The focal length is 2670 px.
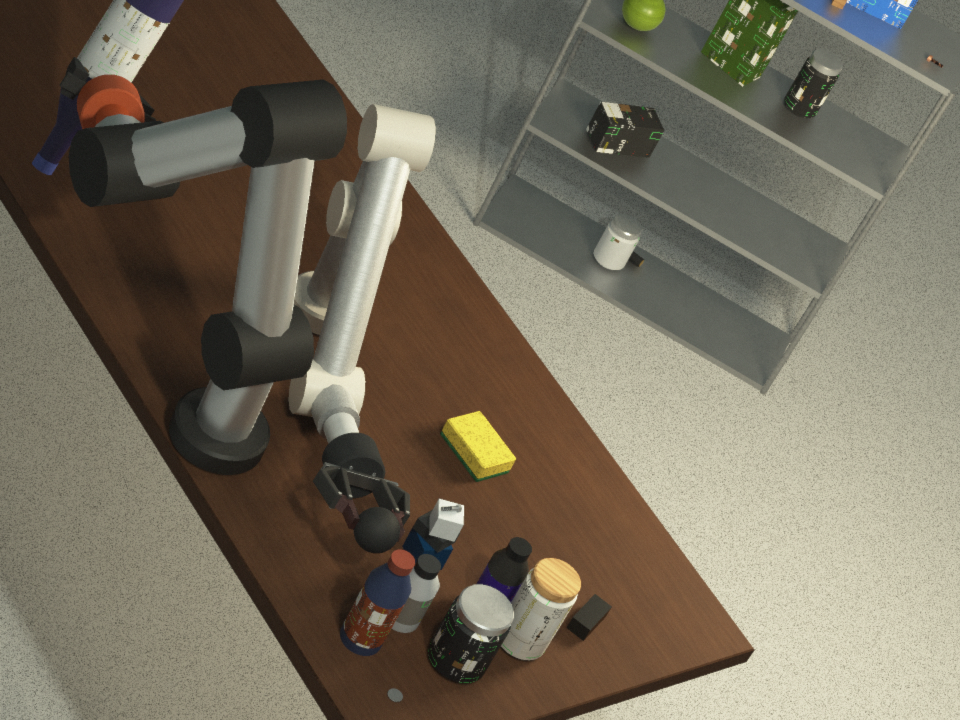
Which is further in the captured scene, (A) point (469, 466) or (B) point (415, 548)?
(A) point (469, 466)

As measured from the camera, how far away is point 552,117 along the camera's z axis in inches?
191.90

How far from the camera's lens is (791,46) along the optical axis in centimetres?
584.5

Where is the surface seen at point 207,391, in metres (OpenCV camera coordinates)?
(-0.340, 0.039, 3.333)

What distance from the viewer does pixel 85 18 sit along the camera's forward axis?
12.800 feet

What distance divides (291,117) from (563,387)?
1.728 metres

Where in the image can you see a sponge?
(477, 446)

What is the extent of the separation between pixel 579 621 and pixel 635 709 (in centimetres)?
93.6

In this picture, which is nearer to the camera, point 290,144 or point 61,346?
point 290,144

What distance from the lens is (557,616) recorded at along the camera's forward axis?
3.267 m

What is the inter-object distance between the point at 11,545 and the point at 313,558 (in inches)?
34.61

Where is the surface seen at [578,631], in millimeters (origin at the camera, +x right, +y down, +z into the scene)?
(125, 344, 3385)

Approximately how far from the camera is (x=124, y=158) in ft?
10.488

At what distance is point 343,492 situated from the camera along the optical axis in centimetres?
327.6

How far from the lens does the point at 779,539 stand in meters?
4.692

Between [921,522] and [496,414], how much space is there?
1.483 m

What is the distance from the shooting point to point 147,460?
13.992 ft

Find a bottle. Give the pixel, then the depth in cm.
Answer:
(378,605), 317.3 cm

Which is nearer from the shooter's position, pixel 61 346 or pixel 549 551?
pixel 549 551
